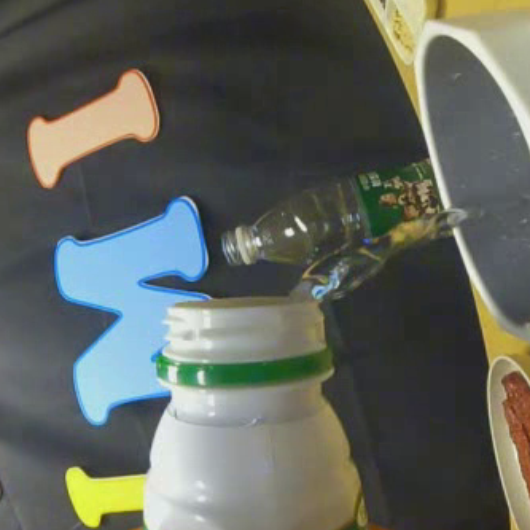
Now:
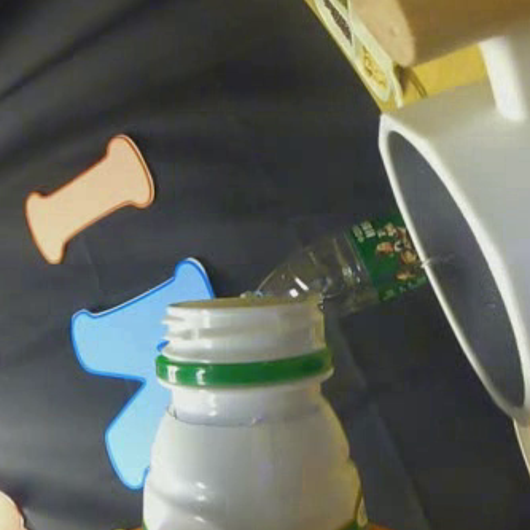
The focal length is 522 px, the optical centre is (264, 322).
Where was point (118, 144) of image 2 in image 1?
[131, 78]
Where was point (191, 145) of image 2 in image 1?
[203, 87]
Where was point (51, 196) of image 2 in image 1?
[55, 122]
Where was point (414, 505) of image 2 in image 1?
[376, 483]
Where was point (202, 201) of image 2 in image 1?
[205, 142]
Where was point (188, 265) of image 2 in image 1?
[182, 202]
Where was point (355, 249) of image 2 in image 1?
[359, 196]
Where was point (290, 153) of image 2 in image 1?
[304, 107]
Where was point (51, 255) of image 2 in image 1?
[46, 180]
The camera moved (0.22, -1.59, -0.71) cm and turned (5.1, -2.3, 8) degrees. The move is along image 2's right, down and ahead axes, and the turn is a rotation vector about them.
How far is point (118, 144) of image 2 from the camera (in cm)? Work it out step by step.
Match in image 1: (131, 78)
Lens distortion: too large to triangulate
Depth ≈ 85.0 cm
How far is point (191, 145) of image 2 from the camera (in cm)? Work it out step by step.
Match in image 1: (203, 87)
Lens distortion: too large to triangulate
Depth ≈ 80.7 cm
